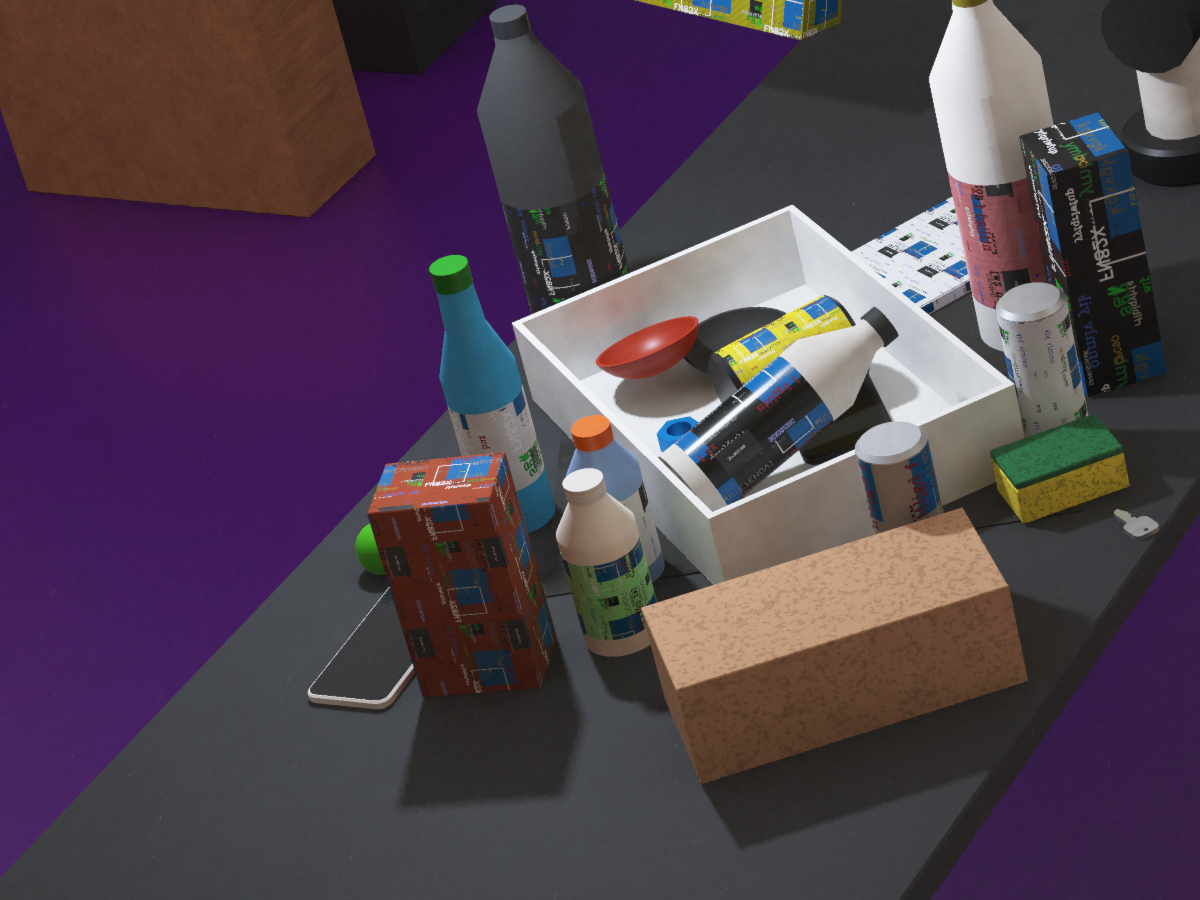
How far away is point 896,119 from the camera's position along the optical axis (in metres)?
3.556

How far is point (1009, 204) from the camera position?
121.98 inches

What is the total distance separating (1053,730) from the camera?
4154mm

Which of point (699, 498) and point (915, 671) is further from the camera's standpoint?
point (699, 498)

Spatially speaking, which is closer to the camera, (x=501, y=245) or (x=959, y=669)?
(x=959, y=669)

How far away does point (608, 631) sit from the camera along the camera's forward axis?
2931 millimetres

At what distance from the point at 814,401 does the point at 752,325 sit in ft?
0.829

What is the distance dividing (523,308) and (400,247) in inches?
11.45

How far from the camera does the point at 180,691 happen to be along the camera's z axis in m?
3.033

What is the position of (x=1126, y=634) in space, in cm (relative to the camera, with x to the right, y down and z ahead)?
(56.5, 19.8, 426.8)

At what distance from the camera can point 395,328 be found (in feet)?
17.045

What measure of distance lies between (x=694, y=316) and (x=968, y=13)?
0.398 meters

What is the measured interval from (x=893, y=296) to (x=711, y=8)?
432 millimetres

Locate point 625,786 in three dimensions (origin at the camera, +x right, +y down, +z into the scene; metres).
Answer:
(0.018, 0.237, 2.804)

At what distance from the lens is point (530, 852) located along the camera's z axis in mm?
2764

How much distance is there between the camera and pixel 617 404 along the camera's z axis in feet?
10.625
